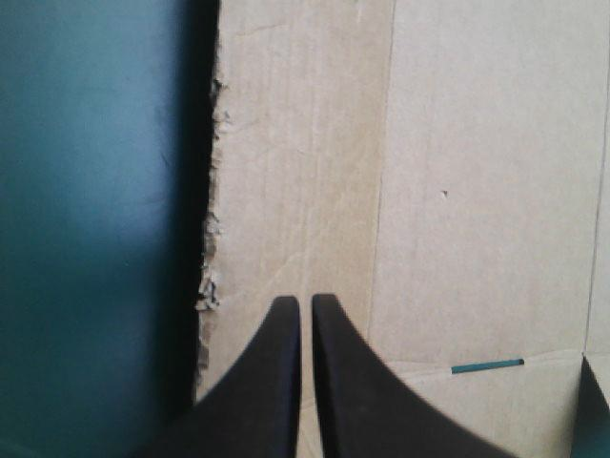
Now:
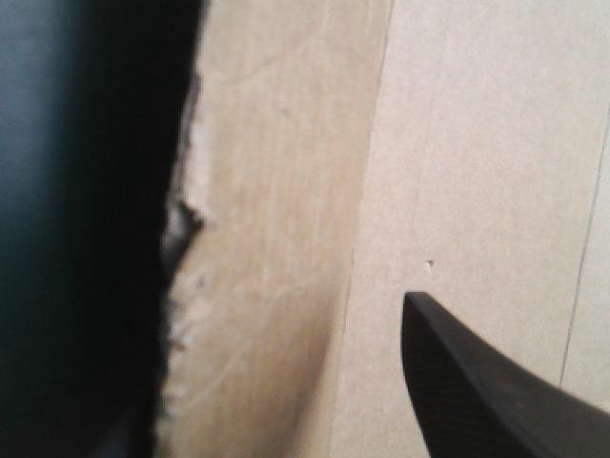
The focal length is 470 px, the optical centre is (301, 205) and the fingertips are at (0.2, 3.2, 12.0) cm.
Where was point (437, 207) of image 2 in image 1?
[446, 150]
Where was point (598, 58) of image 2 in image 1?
[585, 42]
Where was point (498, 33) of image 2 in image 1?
[485, 25]
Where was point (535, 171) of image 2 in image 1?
[535, 131]
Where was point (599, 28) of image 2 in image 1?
[584, 17]
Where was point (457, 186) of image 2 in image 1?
[462, 136]
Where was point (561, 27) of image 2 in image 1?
[544, 18]
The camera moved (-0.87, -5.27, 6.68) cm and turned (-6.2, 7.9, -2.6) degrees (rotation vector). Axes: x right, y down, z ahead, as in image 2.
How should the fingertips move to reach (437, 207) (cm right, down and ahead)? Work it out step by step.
In image 1: (446, 150)
Lens distortion: small
Without the rotation = (446, 150) rotated by (6.2, -7.9, 2.6) degrees = (383, 105)
Disparity in y = 105 - 207 = -102 px
Pixels from centre = 105 - 205 = -100 px
Depth = (focal length × move down - pixels from centre × move ahead) / disparity = (470 × (-5.27) - (-100) × 6.68) / (-102) = (-2476.9 - (-668)) / (-102) = -1808.9 / (-102) = 17.7 cm
Right of the camera = (x - centre x) × depth / focal length = (437 - 301) × 17.7 / 470 = 5.1 cm
Down from the camera = (y - centre y) × depth / focal length = (207 - 205) × 17.7 / 470 = 0.1 cm
From the fingertips = (right, down, depth) - fingertips = (5.1, 0.1, 17.7) - (0.2, 3.2, 12.0) = (4.9, -3.1, 5.7) cm
Would the fingertips close on that exact spot? no
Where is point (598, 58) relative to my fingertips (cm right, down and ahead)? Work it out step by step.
In image 1: (585, 42)
Lens distortion: small
Without the rotation = (585, 42) rotated by (6.2, -7.9, 2.6) degrees = (520, 8)
Disparity in x = 520 - 598 = -78 px
Pixels from centre = 520 - 301 = 219 px
Depth = (focal length × move right - pixels from centre × move ahead) / disparity = (470 × (-0.87) - 219 × 6.68) / (-78) = (-408.9 - 1462.92) / (-78) = -1871.82 / (-78) = 24.0 cm
Right of the camera ≈ 15.0 cm
Down from the camera ≈ -7.4 cm
From the fingertips = (right, down, depth) - fingertips = (15.0, -7.4, 24.0) - (0.2, 3.2, 12.0) = (14.8, -10.6, 12.0) cm
Would the fingertips close on that exact spot? no
